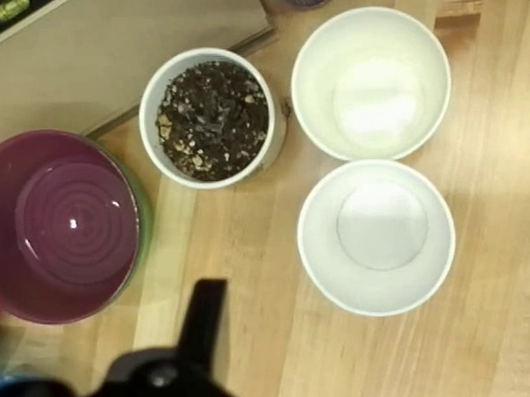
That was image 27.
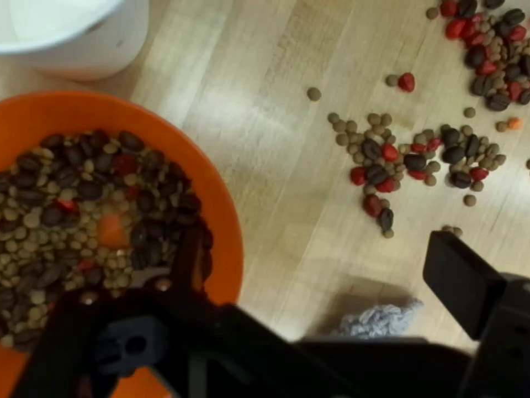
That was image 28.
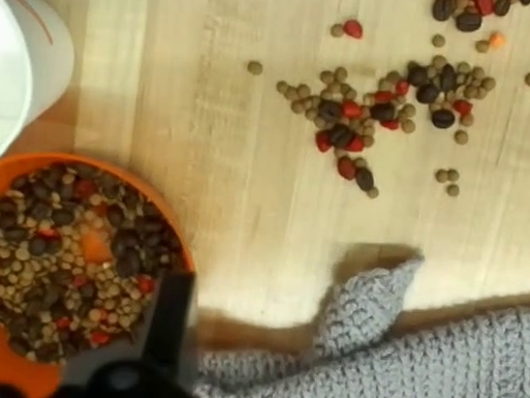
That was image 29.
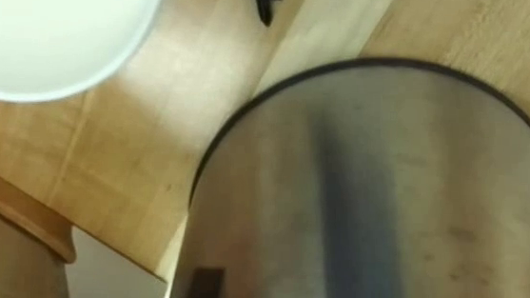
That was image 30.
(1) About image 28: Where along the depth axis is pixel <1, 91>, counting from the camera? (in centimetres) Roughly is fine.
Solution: around 17 cm
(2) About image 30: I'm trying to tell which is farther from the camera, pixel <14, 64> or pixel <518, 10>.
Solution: pixel <518, 10>
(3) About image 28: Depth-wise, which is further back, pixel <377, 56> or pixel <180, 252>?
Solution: pixel <377, 56>
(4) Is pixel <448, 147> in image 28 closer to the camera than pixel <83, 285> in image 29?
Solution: yes
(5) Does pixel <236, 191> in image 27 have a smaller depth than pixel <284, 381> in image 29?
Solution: no
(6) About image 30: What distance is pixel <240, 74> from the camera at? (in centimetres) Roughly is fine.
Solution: around 26 cm
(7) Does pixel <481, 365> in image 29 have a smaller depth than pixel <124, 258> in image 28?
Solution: no
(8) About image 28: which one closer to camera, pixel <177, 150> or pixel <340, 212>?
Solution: pixel <177, 150>
